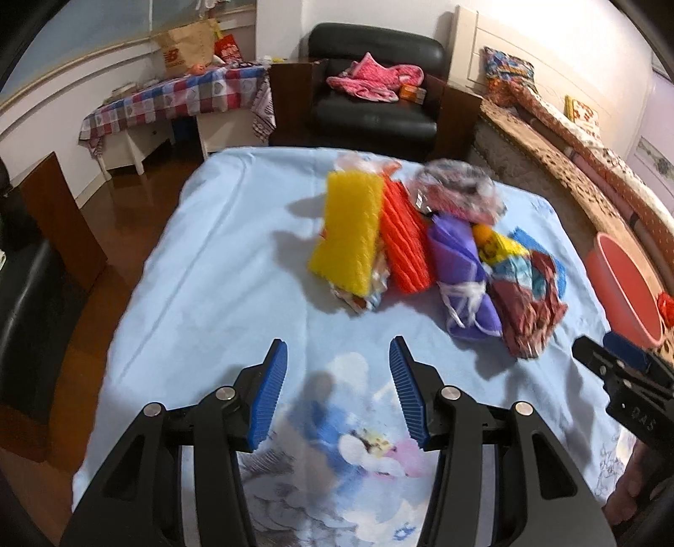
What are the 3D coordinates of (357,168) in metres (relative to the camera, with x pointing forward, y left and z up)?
(0.205, -0.016, 0.092)

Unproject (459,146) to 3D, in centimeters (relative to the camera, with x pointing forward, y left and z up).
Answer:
(98.8, -55.8, 60.2)

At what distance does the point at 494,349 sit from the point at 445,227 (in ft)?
0.342

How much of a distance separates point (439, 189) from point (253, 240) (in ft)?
0.538

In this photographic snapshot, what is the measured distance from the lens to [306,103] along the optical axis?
902 mm

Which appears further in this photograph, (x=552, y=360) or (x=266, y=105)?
(x=266, y=105)

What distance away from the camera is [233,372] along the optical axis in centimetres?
14.9

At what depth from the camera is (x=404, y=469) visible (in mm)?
119

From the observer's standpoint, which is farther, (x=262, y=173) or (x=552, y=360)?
(x=262, y=173)

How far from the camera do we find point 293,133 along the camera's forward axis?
1.017 meters

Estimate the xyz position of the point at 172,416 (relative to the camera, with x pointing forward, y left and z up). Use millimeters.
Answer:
(65, 56, -47)

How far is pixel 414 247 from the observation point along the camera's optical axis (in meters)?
0.175

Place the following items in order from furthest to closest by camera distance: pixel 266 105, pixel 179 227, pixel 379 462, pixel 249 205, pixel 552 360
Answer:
pixel 266 105
pixel 249 205
pixel 179 227
pixel 552 360
pixel 379 462

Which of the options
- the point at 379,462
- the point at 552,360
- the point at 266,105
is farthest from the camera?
the point at 266,105

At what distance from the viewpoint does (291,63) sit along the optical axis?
761 mm

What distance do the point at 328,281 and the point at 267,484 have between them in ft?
0.494

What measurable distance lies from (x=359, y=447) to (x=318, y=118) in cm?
111.8

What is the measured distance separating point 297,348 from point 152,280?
13.5 centimetres

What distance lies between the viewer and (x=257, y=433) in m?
0.066

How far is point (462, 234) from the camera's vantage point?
7.25 inches

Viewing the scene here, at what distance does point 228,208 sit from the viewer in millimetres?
245

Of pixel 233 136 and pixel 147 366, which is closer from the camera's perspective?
pixel 147 366

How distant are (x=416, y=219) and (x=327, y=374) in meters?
0.130
